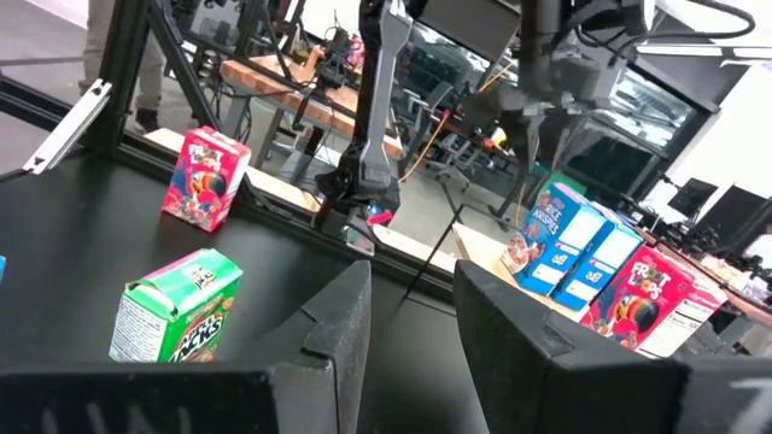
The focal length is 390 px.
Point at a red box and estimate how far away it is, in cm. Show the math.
Position in the image: (212, 160)
Opposite edges: (187, 220), (223, 135)
Apparent span = √((223 - 187)² + (220 - 135)²) = 92 px
Actual span ≈ 12.6 cm
Distance = focal length · actual span / apparent span = 390 · 12.6 / 92 = 53.4 cm
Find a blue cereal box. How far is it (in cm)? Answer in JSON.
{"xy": [561, 224], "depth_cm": 45.9}
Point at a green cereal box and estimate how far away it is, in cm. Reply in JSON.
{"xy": [177, 300], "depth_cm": 24.4}
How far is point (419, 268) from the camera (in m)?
0.699
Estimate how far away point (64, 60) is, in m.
2.817
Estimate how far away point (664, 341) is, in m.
0.364
